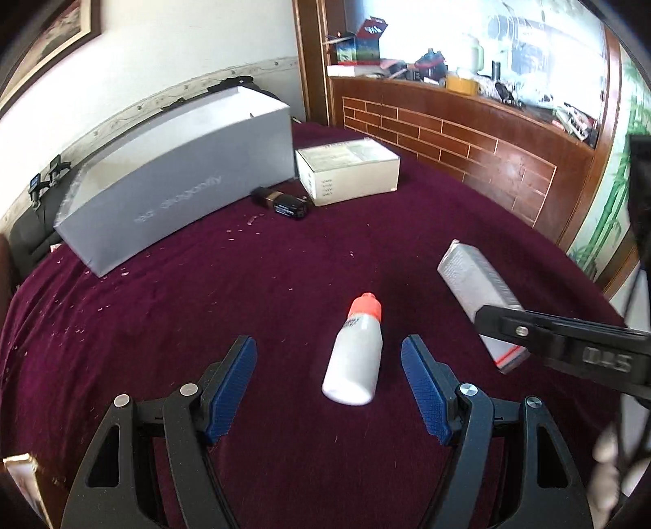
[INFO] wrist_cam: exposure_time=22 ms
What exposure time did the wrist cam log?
The wrist cam logged an exposure time of 22 ms.
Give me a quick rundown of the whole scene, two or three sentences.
A surface covered in dark maroon cloth has a long grey box, a small cream box, a dark cylindrical item, a white bottle with an orange-red cap and a small white carton on it. Behind it there's a wooden unit with a brick pattern and a cluttered shelf on top. Black jaws with blue pads come in from the bottom of the frame.
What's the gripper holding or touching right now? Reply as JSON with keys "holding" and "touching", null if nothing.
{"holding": null, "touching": null}
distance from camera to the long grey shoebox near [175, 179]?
0.20 m
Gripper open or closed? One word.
Open
